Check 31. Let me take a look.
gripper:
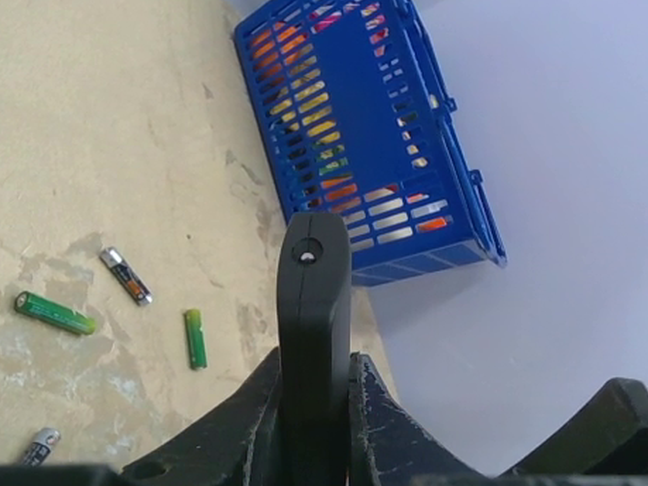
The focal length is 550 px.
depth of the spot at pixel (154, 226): 0.409 m
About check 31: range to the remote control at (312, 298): 0.094 m
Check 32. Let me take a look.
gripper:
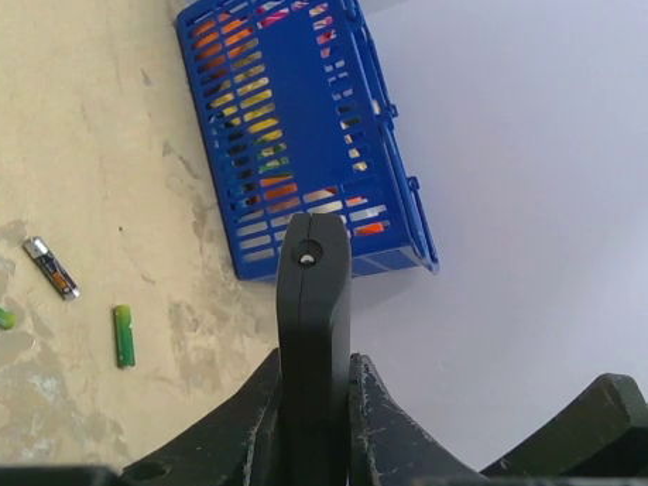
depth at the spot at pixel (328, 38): 0.591 m
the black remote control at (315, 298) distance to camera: 0.094 m
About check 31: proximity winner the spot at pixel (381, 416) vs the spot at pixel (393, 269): The spot at pixel (381, 416)
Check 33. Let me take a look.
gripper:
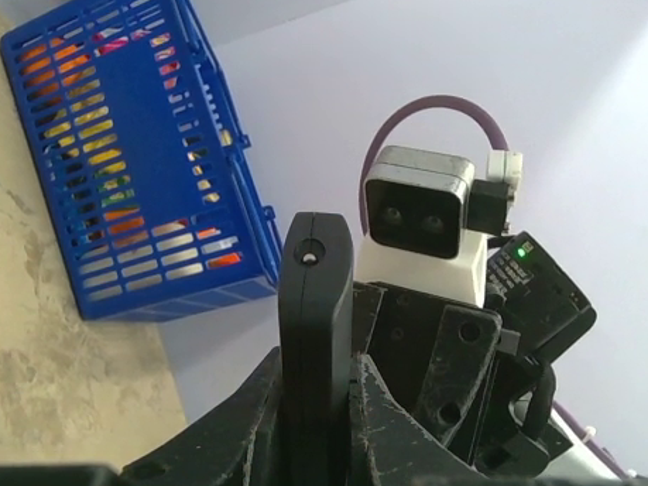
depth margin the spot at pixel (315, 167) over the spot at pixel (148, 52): 0.287 m
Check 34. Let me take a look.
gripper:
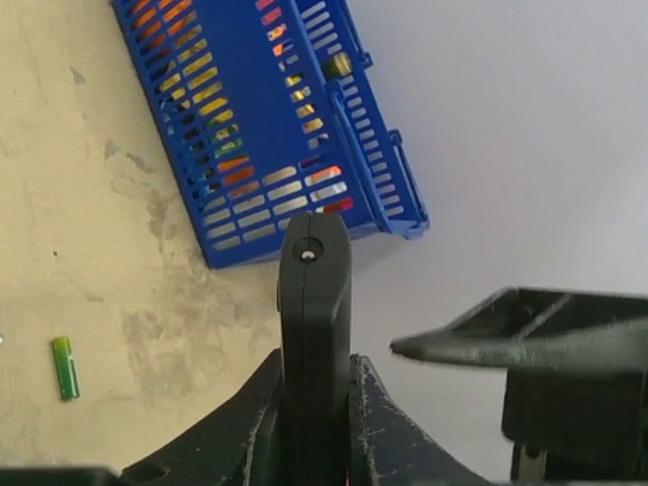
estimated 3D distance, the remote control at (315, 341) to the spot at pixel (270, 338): 0.587 m
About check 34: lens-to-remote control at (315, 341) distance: 0.093 m
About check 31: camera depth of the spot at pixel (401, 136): 0.571 m
